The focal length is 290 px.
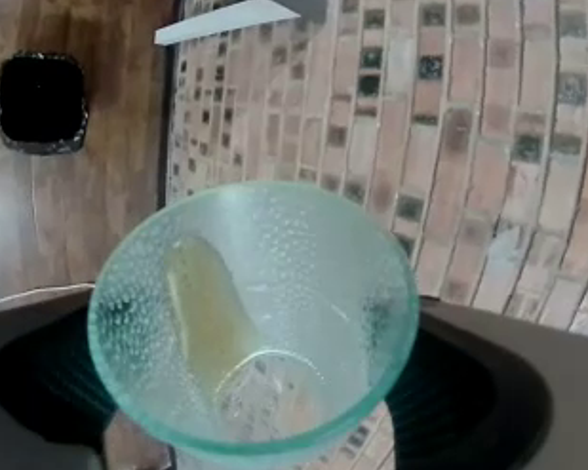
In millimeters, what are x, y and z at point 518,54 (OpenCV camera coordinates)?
(372, -254, 340)

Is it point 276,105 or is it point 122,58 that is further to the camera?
point 122,58

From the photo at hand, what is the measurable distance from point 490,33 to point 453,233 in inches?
13.60

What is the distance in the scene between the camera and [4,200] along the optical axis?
0.693m

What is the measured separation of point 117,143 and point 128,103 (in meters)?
0.162

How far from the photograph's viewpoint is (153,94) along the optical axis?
0.943 metres

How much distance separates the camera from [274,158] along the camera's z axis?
703 mm

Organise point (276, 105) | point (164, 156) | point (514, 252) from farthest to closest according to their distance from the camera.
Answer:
point (164, 156), point (276, 105), point (514, 252)

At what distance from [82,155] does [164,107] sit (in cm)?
37.5

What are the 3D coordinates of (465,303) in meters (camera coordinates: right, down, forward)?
(0.312, 0.137, 0.515)

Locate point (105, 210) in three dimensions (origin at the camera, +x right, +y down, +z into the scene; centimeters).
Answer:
(-73.8, -6.3, 100.0)

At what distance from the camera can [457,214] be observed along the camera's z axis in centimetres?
48.3

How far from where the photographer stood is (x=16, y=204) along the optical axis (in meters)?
0.728

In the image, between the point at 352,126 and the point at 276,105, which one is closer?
the point at 352,126

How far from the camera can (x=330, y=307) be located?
0.336 feet

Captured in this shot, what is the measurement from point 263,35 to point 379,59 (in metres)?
0.341

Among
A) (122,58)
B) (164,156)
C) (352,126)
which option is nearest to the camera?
(352,126)

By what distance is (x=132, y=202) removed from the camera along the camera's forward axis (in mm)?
1076

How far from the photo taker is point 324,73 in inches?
21.85

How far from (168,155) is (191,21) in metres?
0.529

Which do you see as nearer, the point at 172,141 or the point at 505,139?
the point at 505,139

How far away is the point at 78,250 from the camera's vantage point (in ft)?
3.213

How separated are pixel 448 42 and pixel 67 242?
1316 millimetres
